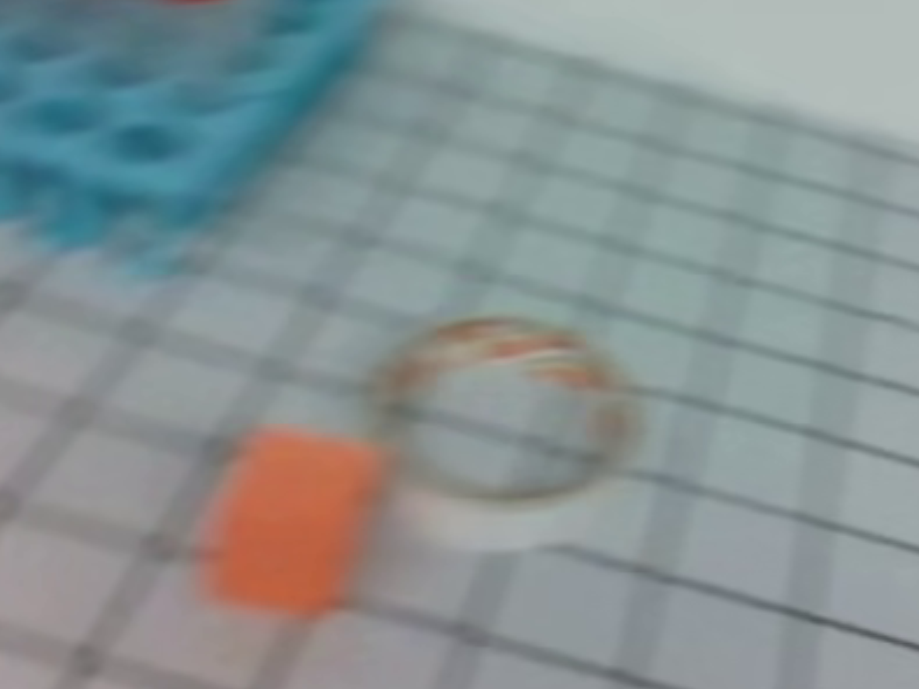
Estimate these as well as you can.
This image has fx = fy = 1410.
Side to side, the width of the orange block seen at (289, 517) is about 40 mm.
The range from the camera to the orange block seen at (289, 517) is 387 mm.
